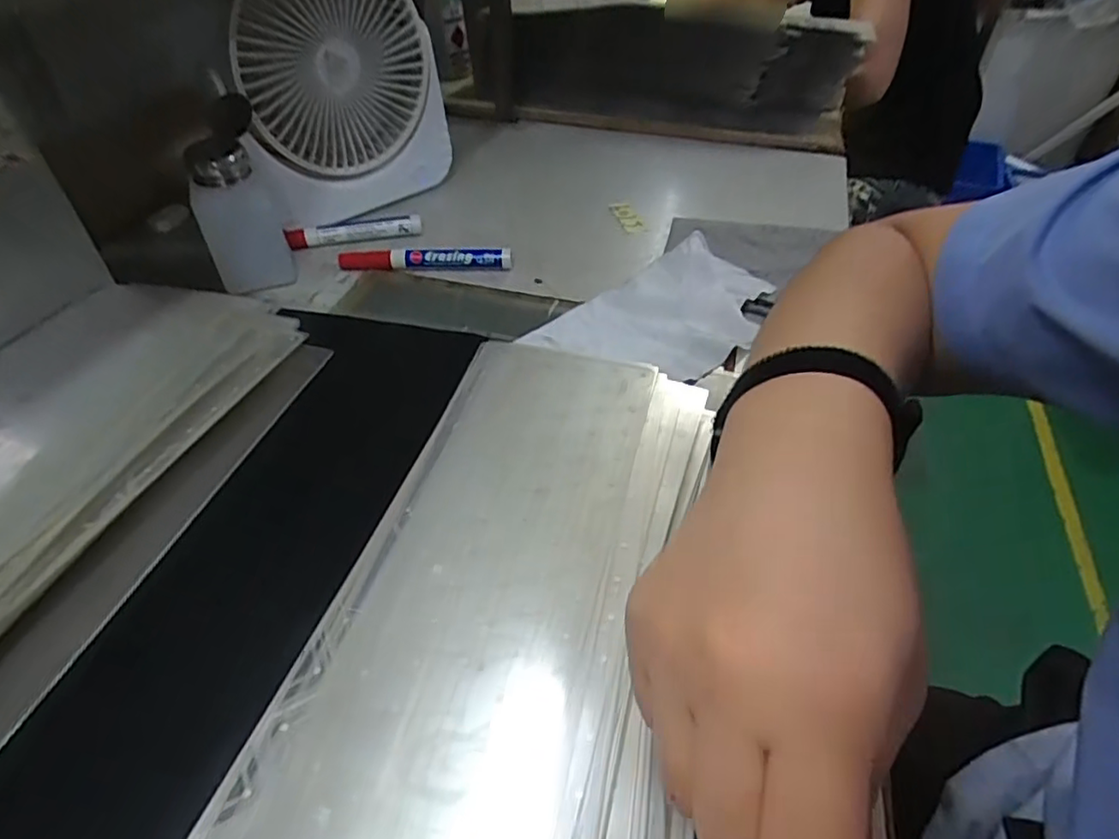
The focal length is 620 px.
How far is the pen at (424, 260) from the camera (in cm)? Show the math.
Edge pixels: (337, 259), (512, 259)
True size across the line of sight ≈ 14.3 cm
Apparent size = 512 - 337 = 175 px
Distance from the camera = focal length * true size / apparent size = 620 * 14.3 / 175 = 50.7 cm
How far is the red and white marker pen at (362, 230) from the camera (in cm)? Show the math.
Edge pixels: (287, 240), (421, 224)
True size across the line of sight ≈ 11.7 cm
Apparent size = sqrt((421 - 287)^2 + (240 - 224)^2) = 135 px
Distance from the camera = focal length * true size / apparent size = 620 * 11.7 / 135 = 53.7 cm
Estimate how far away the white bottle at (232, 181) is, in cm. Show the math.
Edge pixels: (214, 101), (268, 289)
True size across the line of sight ≈ 14.7 cm
Apparent size = sqrt((268 - 214)^2 + (289 - 101)^2) = 196 px
Distance from the camera = focal length * true size / apparent size = 620 * 14.7 / 196 = 46.5 cm
